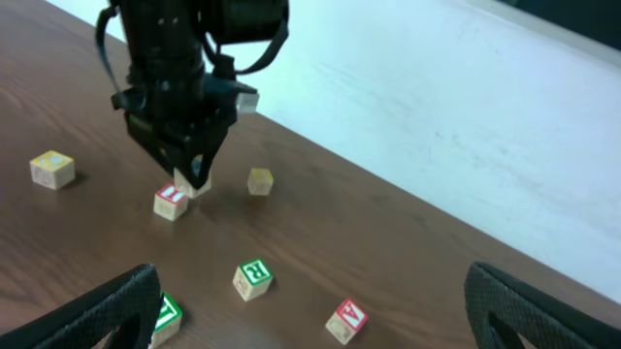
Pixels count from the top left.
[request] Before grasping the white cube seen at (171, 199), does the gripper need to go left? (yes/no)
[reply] yes
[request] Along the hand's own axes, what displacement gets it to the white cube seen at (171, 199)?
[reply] left: 6.7 inches, down: 4.7 inches and forward: 10.4 inches
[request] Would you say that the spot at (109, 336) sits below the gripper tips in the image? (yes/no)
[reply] yes
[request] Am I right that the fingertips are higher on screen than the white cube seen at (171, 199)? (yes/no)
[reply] no
